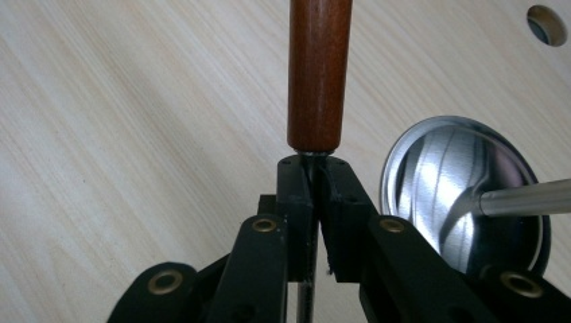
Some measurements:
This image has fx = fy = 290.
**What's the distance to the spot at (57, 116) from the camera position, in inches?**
about 7.1 in

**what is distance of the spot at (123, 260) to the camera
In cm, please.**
about 16.9 cm

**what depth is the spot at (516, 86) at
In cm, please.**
about 26.8 cm

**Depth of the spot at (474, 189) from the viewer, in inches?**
about 8.8 in

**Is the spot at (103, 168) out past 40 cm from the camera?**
no

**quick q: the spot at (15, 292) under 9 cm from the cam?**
no

